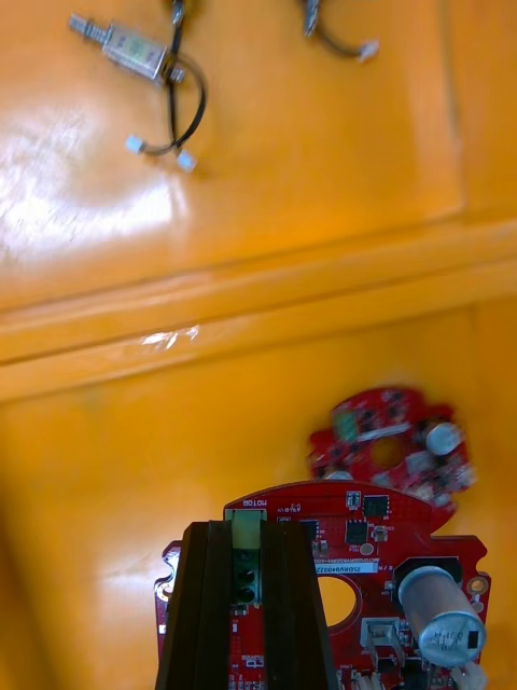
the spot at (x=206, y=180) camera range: 22.3 cm
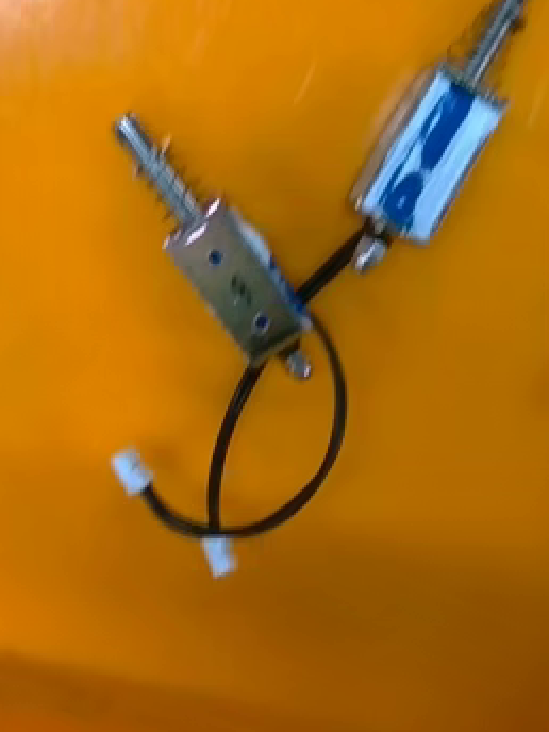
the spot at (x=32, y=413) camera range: 17.9 cm
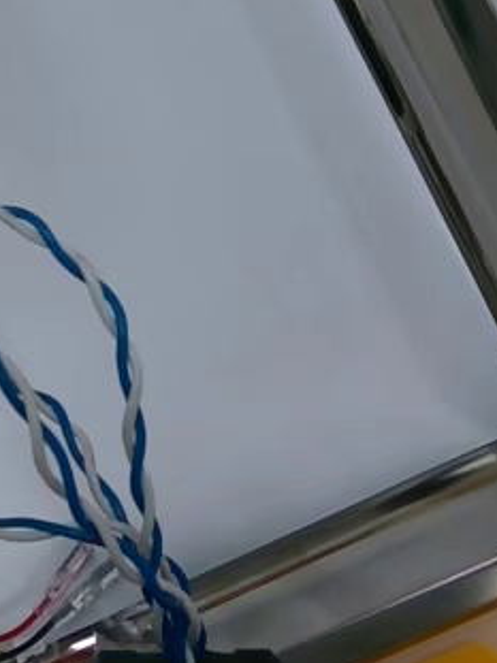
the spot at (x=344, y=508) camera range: 23.5 cm
